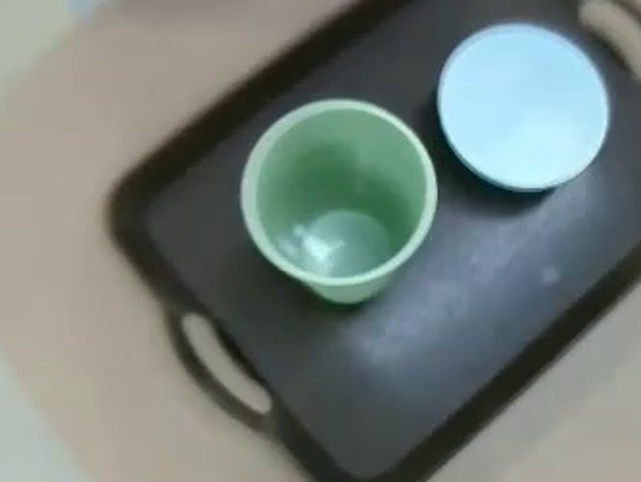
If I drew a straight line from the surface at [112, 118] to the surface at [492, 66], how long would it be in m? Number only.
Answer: 0.275
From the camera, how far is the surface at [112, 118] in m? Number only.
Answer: 0.505
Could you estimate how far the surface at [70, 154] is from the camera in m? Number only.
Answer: 0.501
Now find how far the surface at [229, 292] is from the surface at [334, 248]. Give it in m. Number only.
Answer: 0.077
